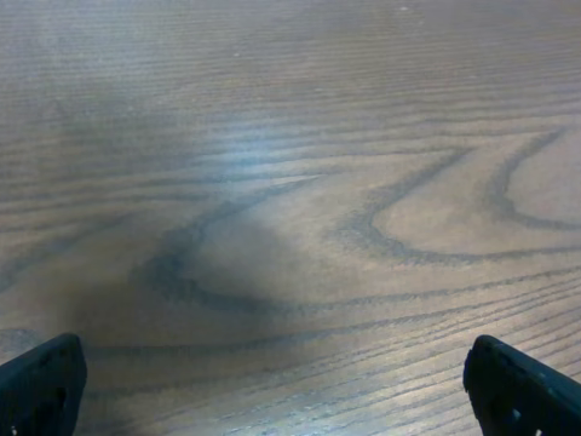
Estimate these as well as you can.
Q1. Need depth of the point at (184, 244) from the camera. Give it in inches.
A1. 8.0in

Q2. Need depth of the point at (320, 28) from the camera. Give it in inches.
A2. 11.1in

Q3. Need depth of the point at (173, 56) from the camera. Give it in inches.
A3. 9.7in

